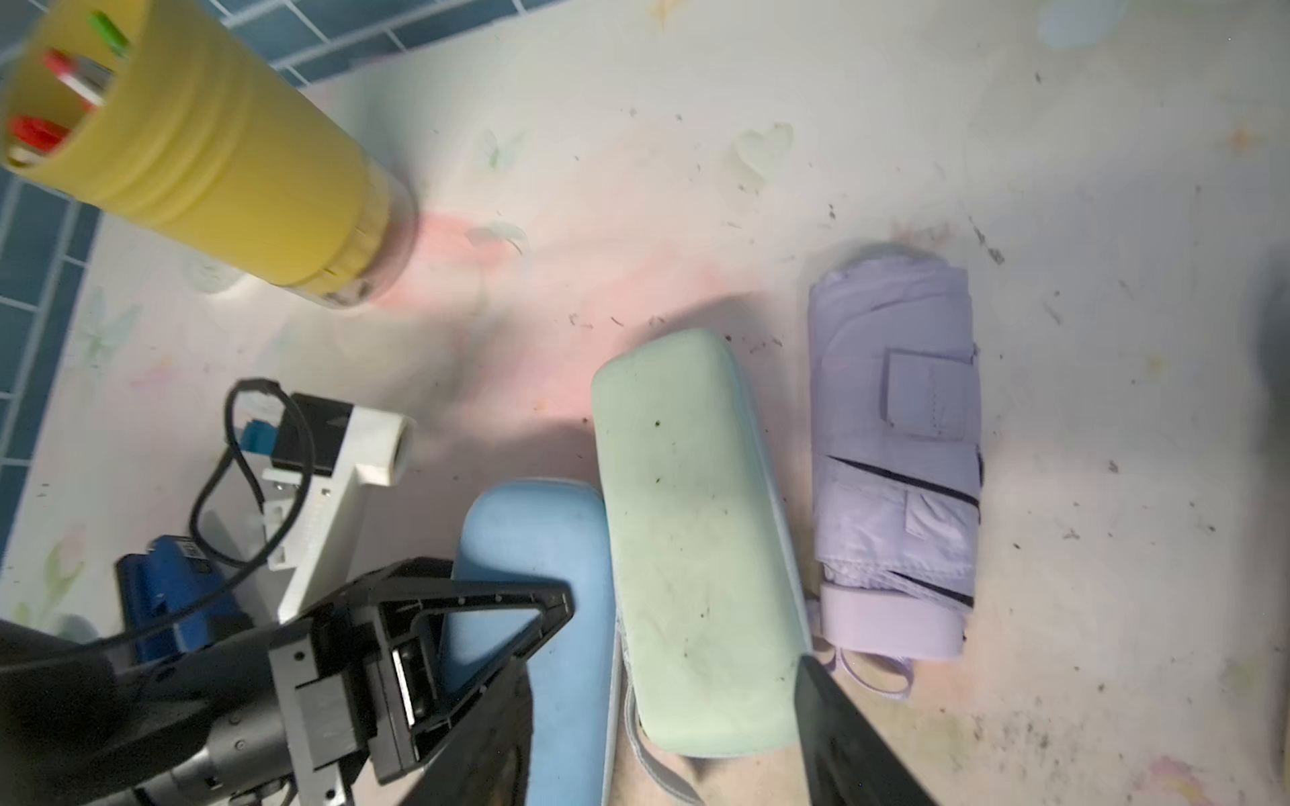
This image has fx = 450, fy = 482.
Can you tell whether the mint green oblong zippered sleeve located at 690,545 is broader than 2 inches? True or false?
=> True.
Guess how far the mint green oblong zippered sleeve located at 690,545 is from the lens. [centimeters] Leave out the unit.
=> 19.7
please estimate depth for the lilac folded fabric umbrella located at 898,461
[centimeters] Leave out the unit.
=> 18.7
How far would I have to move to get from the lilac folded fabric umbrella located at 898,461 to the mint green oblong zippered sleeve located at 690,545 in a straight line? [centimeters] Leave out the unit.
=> 9.2
